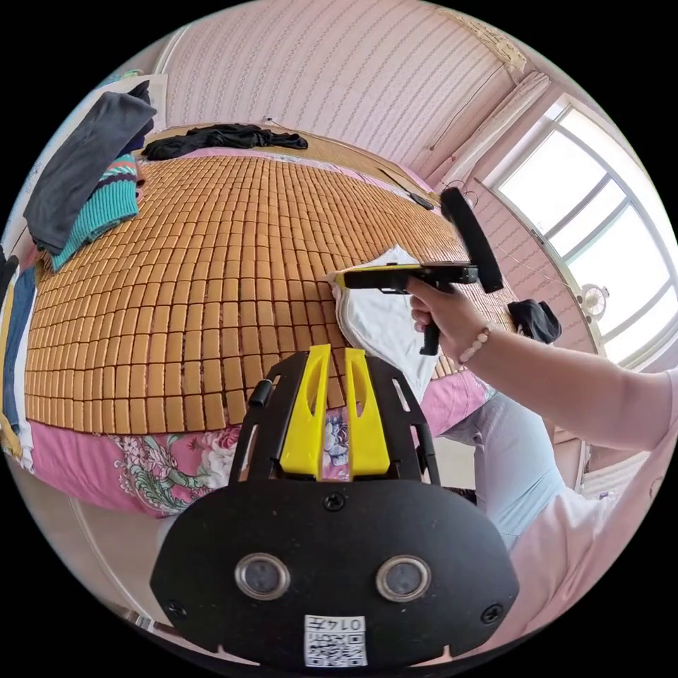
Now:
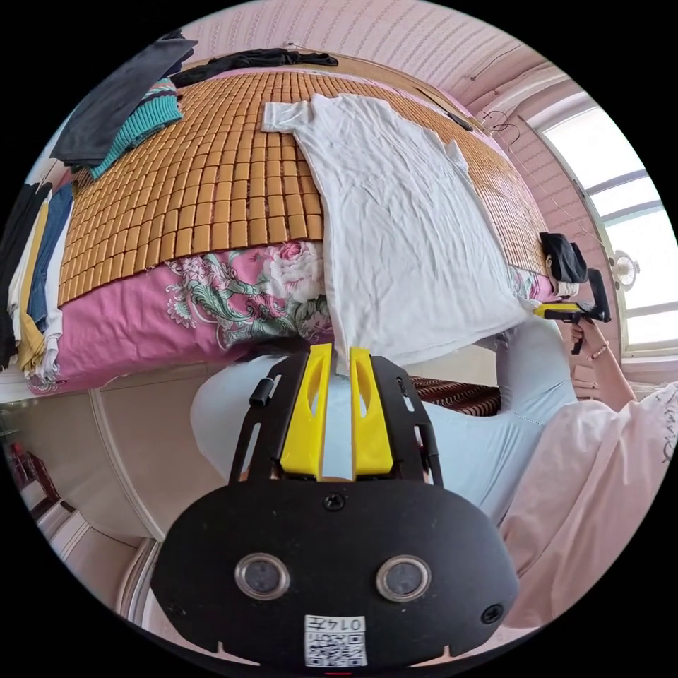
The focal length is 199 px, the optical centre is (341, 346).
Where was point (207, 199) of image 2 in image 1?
[143, 359]
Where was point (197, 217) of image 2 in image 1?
[132, 385]
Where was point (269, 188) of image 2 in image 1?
[204, 349]
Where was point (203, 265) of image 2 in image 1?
[143, 448]
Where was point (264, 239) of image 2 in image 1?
[201, 424]
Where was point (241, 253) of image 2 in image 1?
[178, 438]
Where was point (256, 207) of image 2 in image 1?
[190, 378]
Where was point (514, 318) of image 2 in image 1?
[492, 422]
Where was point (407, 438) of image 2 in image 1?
on the gripper
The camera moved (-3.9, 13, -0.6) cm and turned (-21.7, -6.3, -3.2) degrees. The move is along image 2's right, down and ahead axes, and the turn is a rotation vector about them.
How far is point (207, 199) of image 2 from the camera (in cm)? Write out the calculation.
In image 1: (143, 359)
Lens distortion: too large to triangulate
Estimated depth ~ 18.2 cm
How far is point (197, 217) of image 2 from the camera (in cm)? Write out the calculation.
In image 1: (132, 385)
Lens distortion: too large to triangulate
Estimated depth ~ 17.7 cm
